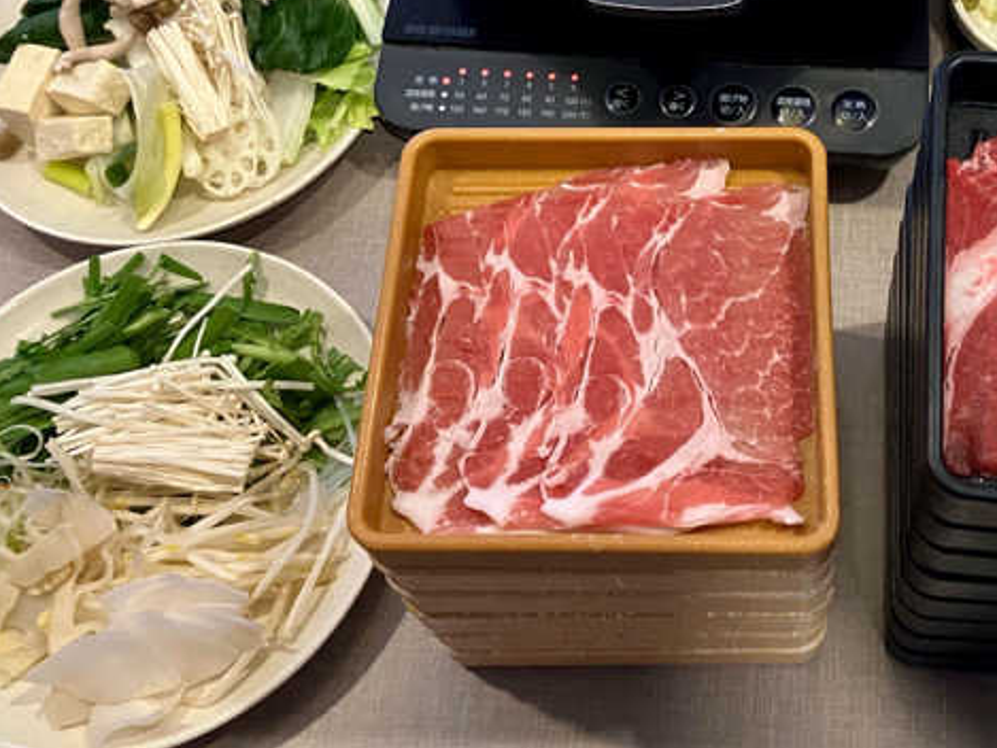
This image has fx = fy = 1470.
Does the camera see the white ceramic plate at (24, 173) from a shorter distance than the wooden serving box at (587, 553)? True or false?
False.
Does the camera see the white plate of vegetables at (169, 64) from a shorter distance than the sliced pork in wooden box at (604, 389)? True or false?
False.
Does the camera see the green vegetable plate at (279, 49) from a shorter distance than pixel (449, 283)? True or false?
False.
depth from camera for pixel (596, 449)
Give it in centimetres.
About 56.2 cm.
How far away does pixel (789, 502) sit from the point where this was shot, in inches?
21.2 in from the camera.
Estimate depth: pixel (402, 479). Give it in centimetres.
54.8 cm, roughly.
